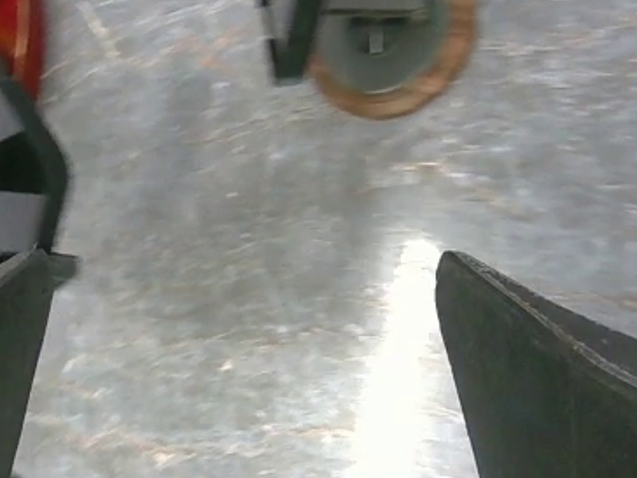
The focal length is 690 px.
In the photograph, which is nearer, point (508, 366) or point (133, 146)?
point (508, 366)

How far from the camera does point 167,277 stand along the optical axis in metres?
0.414

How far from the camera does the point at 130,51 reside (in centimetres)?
44.6

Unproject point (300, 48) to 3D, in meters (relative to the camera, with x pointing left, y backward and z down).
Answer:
(0.008, -0.279, -0.079)

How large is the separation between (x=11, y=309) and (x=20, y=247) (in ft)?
0.631

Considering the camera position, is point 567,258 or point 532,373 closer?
point 532,373

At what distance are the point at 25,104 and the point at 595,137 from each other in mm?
255

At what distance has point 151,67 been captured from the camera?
1.426 ft

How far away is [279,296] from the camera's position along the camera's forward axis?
0.377 m

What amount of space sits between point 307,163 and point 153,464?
19.9 centimetres

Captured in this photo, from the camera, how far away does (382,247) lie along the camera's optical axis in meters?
0.353

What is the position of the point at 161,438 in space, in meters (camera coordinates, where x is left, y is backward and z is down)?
(0.093, -0.406, 0.117)

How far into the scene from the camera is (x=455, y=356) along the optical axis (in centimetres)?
14.2

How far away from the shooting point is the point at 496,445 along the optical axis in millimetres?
122

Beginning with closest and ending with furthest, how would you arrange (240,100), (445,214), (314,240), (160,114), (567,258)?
1. (567,258)
2. (445,214)
3. (314,240)
4. (240,100)
5. (160,114)

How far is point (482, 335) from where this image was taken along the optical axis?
0.126 metres

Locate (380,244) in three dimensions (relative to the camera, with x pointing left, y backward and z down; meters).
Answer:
(-0.031, -0.353, 0.002)

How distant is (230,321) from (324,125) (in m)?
0.122

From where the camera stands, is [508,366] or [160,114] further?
[160,114]

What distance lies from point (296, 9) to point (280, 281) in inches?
6.59

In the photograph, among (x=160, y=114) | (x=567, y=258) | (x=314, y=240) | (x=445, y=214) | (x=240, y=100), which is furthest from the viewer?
(x=160, y=114)

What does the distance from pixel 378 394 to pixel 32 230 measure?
18.2 centimetres

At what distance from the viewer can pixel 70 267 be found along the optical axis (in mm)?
324
